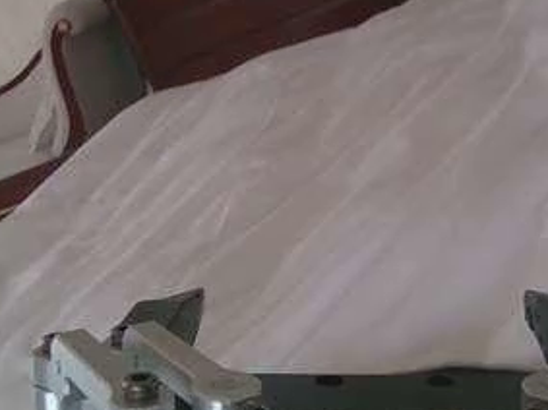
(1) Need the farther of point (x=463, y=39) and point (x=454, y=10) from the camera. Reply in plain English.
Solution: The more distant is point (x=454, y=10).
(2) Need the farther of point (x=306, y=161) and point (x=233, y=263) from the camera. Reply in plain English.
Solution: The more distant is point (x=306, y=161).
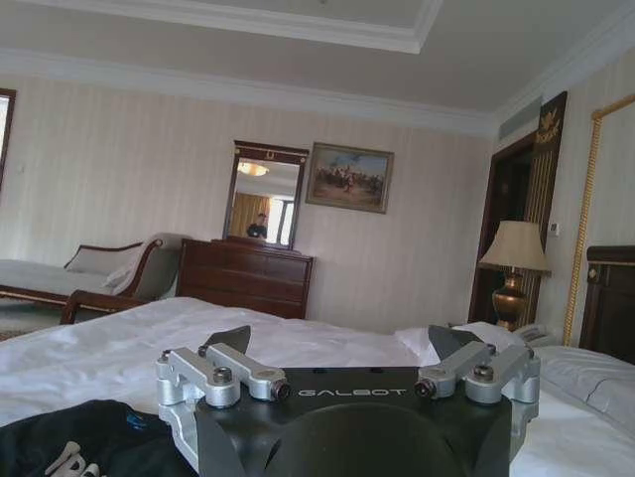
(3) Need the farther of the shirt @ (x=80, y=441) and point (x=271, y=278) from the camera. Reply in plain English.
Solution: The more distant is point (x=271, y=278).
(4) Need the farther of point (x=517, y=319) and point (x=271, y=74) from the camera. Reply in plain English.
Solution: The more distant is point (x=271, y=74).
